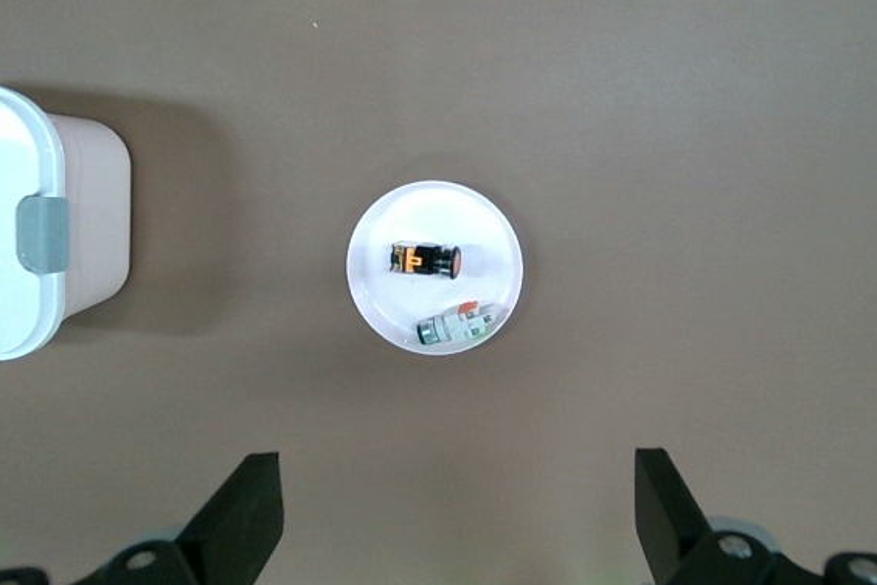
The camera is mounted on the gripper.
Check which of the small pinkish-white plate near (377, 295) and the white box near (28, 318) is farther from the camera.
small pinkish-white plate
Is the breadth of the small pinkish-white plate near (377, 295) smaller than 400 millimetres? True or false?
true
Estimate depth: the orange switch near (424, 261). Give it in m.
0.605
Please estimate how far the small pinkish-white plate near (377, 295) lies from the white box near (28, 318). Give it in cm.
30.7
